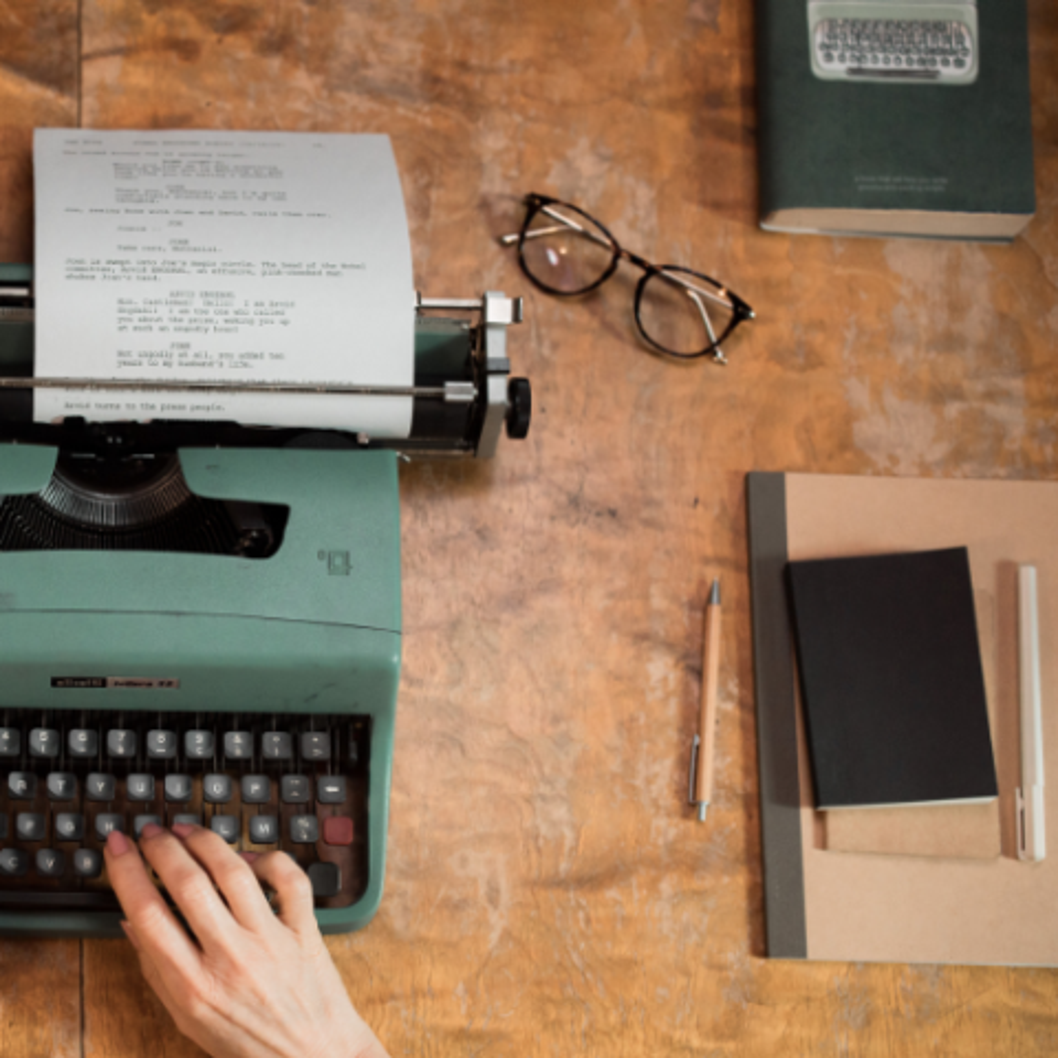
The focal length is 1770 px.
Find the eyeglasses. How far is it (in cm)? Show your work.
Pixel: (657, 294)
Edges: (523, 225), (730, 333)
Apparent size = √((730 − 523)² + (333 − 225)²) = 233 px
Physical size ≈ 13.6 cm
Distance = focal length × physical size / apparent size = 1770 × 13.6 / 233 = 103.3 cm
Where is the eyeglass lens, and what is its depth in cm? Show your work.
Pixel: (682, 311)
Edges: (640, 292), (724, 331)
Apparent size = √((724 − 640)² + (331 − 292)²) = 93 px
Physical size ≈ 5.4 cm
Distance = focal length × physical size / apparent size = 1770 × 5.4 / 93 = 102.8 cm
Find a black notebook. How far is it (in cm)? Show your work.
Pixel: (891, 679)
Edges: (869, 556), (915, 803)
Apparent size = √((915 − 869)² + (803 − 556)²) = 251 px
Physical size ≈ 13.7 cm
Distance = focal length × physical size / apparent size = 1770 × 13.7 / 251 = 96.6 cm
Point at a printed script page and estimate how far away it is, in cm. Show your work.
Pixel: (223, 274)
Edges: (38, 247), (413, 305)
Apparent size = √((413 − 38)² + (305 − 247)²) = 379 px
Physical size ≈ 18.9 cm
Distance = focal length × physical size / apparent size = 1770 × 18.9 / 379 = 88.3 cm
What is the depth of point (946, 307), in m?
1.041
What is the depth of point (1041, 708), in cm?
97.8
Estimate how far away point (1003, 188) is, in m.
1.032
